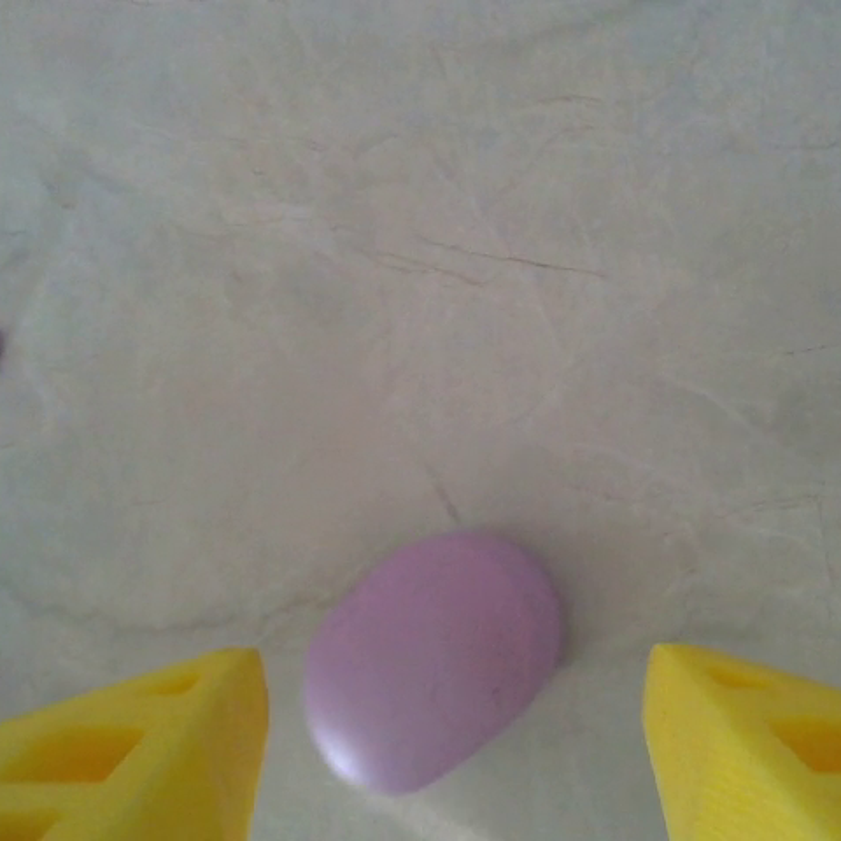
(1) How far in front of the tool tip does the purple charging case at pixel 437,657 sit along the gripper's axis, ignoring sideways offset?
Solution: 3.1 cm
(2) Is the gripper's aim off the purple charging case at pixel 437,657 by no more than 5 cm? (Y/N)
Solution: Y
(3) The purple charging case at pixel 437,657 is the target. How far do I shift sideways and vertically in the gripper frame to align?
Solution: left 0.3 cm, then down 2.7 cm
